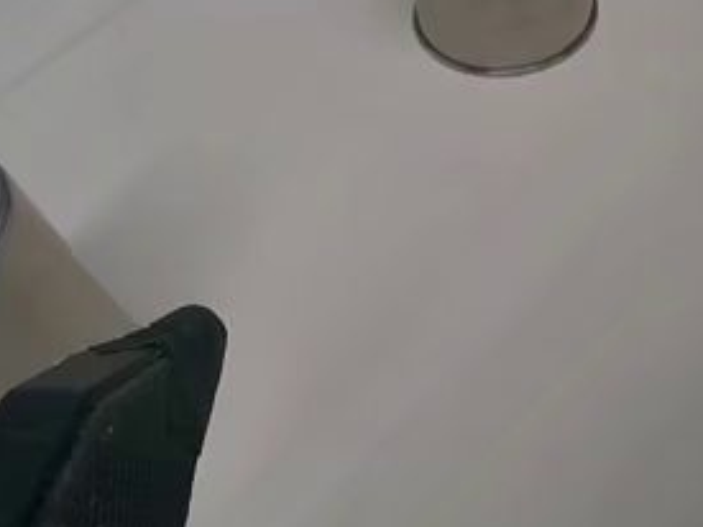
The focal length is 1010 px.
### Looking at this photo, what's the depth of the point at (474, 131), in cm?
about 29.8 cm

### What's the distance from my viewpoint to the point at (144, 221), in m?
about 0.299 m

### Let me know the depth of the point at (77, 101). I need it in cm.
about 33.5 cm

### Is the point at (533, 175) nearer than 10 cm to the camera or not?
no

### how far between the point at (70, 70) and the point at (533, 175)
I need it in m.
about 0.160 m

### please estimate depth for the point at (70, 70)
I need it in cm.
about 34.4 cm

